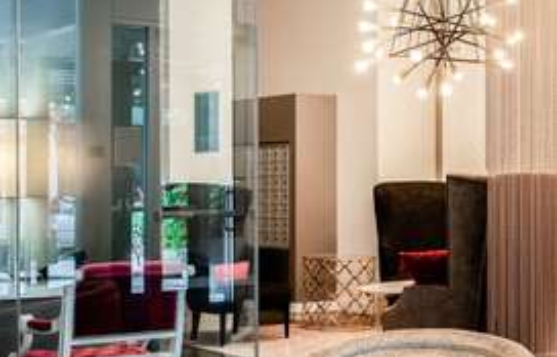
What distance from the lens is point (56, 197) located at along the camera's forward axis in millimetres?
4434

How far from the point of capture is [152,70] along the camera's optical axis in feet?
15.6

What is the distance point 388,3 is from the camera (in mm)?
10496

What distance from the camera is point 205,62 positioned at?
490cm

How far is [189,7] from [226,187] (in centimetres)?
77

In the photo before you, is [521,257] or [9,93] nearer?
[9,93]

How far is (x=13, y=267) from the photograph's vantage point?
171 inches

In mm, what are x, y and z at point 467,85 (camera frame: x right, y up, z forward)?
(1744, 859, 10635)

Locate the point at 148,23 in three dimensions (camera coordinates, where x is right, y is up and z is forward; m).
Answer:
(-0.52, 0.62, 4.76)

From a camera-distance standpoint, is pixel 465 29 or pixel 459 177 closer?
pixel 459 177

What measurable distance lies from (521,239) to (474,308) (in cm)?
49

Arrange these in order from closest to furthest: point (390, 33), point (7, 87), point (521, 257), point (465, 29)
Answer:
point (7, 87) → point (521, 257) → point (465, 29) → point (390, 33)

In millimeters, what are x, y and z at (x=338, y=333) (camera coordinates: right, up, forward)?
(492, -1256, 9438)

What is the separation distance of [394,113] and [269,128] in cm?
115

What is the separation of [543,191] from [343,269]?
4.18 meters

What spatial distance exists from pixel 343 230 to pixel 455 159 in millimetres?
1267

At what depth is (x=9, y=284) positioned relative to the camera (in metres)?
4.35

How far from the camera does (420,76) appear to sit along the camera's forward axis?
10.6m

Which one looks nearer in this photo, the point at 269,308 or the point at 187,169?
the point at 187,169

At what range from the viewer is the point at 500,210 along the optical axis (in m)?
6.21

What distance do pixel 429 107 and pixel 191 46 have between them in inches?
242

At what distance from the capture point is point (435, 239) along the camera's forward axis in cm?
1005

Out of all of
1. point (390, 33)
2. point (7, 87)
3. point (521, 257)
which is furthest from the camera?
point (390, 33)
